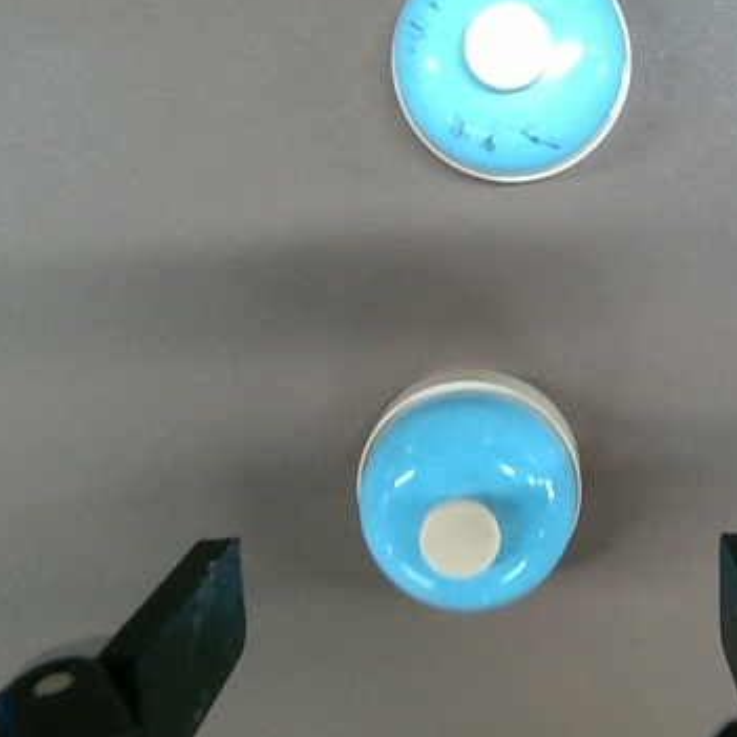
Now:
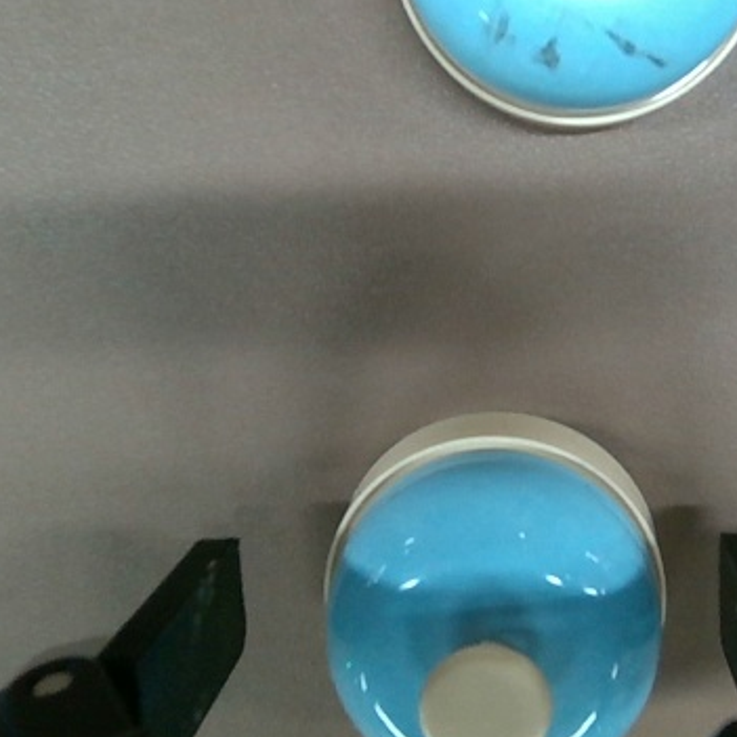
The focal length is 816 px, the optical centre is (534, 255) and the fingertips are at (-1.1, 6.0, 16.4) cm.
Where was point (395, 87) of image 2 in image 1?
[398, 157]
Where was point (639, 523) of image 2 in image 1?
[561, 437]
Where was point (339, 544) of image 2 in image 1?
[367, 452]
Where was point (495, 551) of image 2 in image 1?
[466, 451]
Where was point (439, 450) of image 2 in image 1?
[429, 392]
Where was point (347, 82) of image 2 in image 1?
[366, 155]
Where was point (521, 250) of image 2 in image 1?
[480, 262]
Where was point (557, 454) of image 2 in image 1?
[509, 393]
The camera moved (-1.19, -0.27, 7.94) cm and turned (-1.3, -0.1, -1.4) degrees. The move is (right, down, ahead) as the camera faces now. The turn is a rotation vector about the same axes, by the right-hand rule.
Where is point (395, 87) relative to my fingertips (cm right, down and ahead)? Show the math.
Same point in image 1: (398, 157)
Lens distortion: small
With the camera's turn undone = (398, 157) rotated by (1.3, 0.1, 1.4) degrees = (402, 135)
Parallax in y = 135 − 87 = 48 px
Pixels from centre = 135 − 255 = -120 px
Depth = (focal length × move down − pixels from centre × move ahead) ÷ parallax = (816 × (-0.27) − (-120) × 7.94) ÷ 48 = (-220.32 − (-952.8)) ÷ 48 = 732.48 ÷ 48 = 15.3 cm
Right of the camera = (x − centre x) × depth ÷ focal length = (395 − 534) × 15.3 ÷ 816 = -2.6 cm
Down from the camera = (y − centre y) × depth ÷ focal length = (87 − 255) × 15.3 ÷ 816 = -3.1 cm
From the fingertips = (right, down, depth) − fingertips = (-2.6, -3.1, 15.3) − (-1.1, 6.0, 16.4) = (-1.5, -9.1, -1.1) cm
Would closing now pinch that exact spot? no
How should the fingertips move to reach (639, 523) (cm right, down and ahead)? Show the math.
Same point in image 1: (561, 437)
Lens distortion: small
With the camera's turn undone = (561, 437) rotated by (1.3, 0.1, 1.4) degrees = (558, 418)
Parallax in y = 418 − 523 = -105 px
Pixels from centre = 418 − 255 = 163 px
Depth = (focal length × move down − pixels from centre × move ahead) ÷ parallax = (816 × (-0.27) − 163 × 7.94) ÷ (-105) = (-220.32 − 1294.22) ÷ (-105) = -1514.54 ÷ (-105) = 14.4 cm
Right of the camera = (x − centre x) × depth ÷ focal length = (639 − 534) × 14.4 ÷ 816 = 1.9 cm
Down from the camera = (y − centre y) × depth ÷ focal length = (523 − 255) × 14.4 ÷ 816 = 4.7 cm
From the fingertips = (right, down, depth) − fingertips = (1.9, 4.7, 14.4) − (-1.1, 6.0, 16.4) = (3.0, -1.3, -2.0) cm
Would closing now pinch that exact spot? maybe
